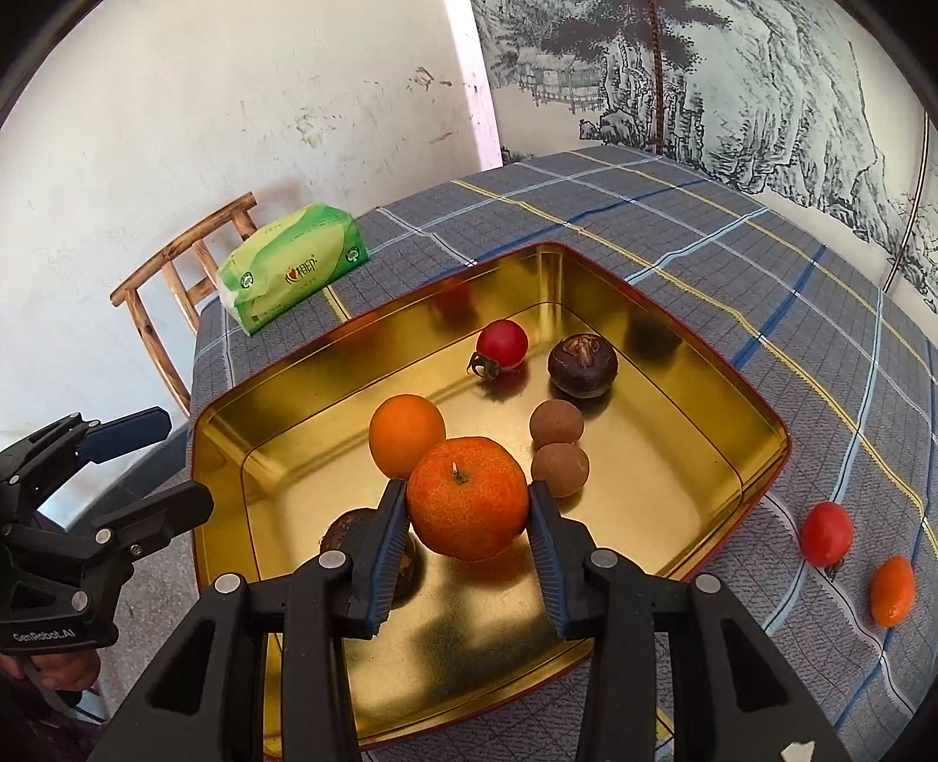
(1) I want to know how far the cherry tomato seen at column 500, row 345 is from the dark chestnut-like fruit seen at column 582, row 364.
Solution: I get 44 mm.
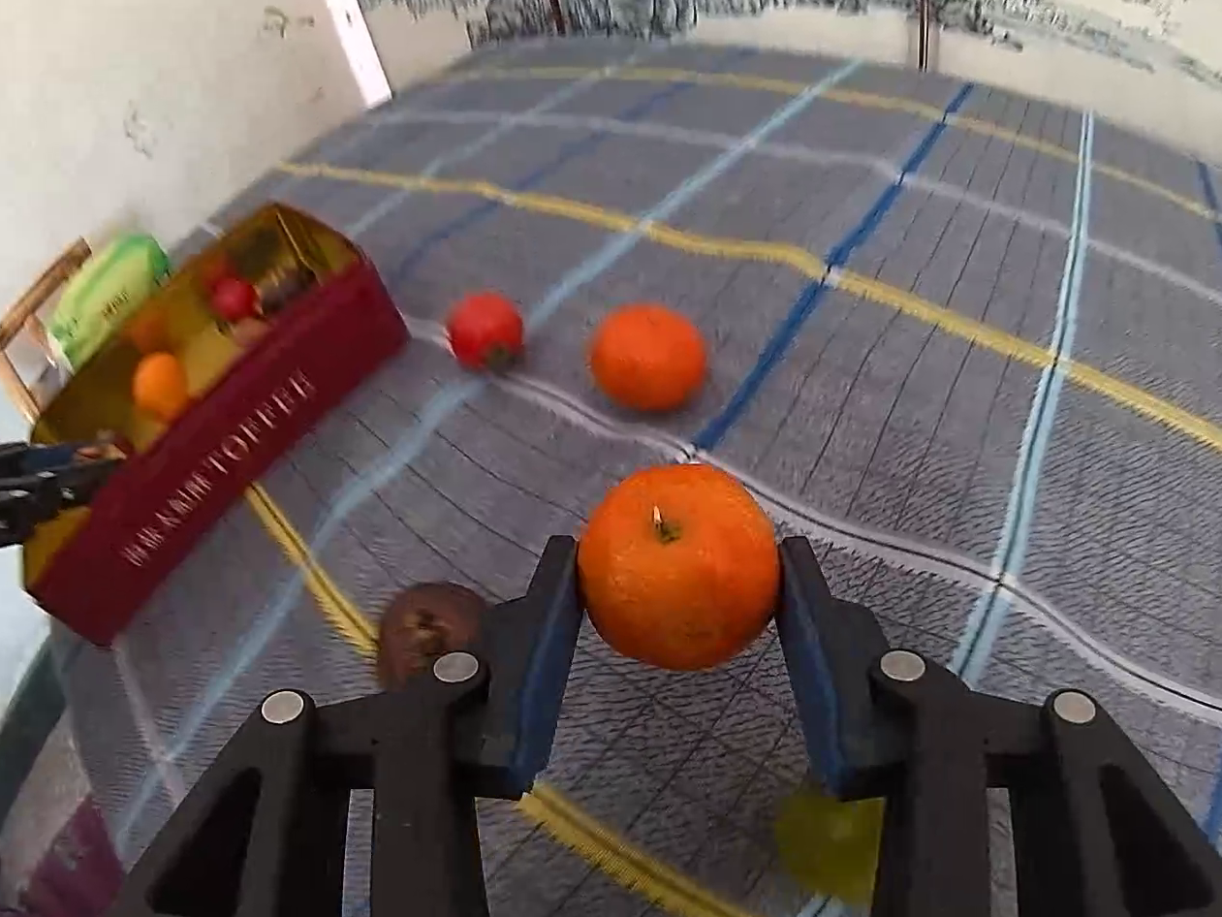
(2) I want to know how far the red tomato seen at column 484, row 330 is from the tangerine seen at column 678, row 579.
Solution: I get 156 mm.
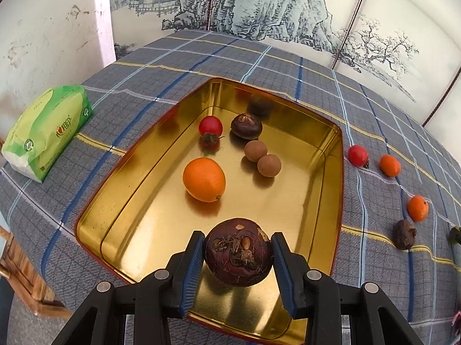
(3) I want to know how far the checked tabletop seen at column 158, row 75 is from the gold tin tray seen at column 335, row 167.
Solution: I get 325 mm.
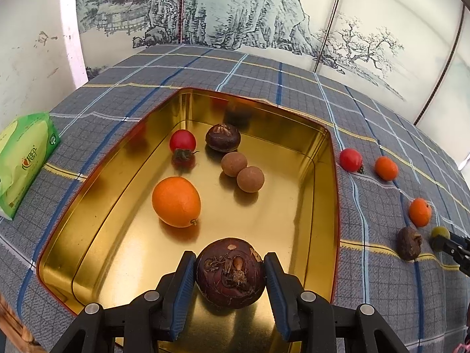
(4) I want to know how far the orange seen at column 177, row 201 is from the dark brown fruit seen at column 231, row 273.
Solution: I get 67 mm.
